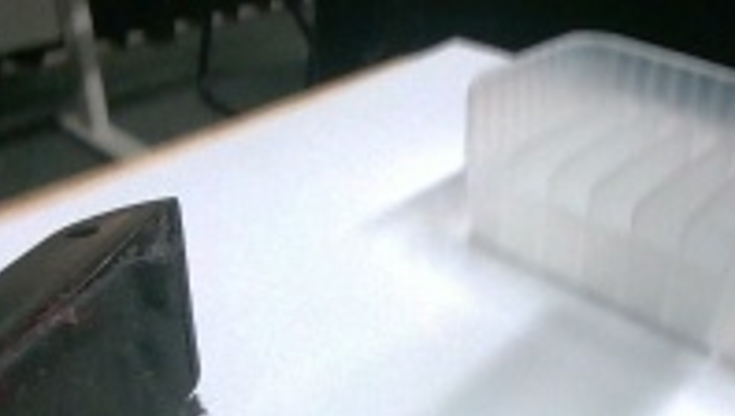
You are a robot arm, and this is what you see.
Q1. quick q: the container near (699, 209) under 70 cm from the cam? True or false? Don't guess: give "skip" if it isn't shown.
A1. True

